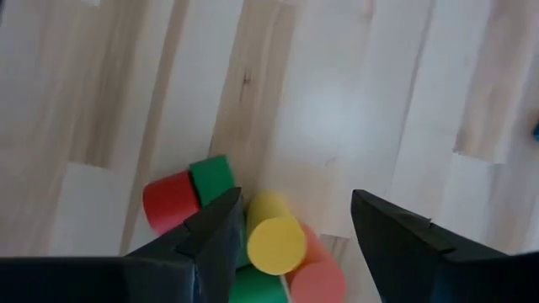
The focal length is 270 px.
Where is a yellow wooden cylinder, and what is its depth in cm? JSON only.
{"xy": [278, 240], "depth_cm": 13.7}
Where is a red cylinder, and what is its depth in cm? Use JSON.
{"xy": [169, 196], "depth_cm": 16.8}
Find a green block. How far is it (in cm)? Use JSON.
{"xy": [257, 287], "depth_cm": 16.9}
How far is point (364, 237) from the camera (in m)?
0.094
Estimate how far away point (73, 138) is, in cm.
17.7
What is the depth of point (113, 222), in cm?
18.2
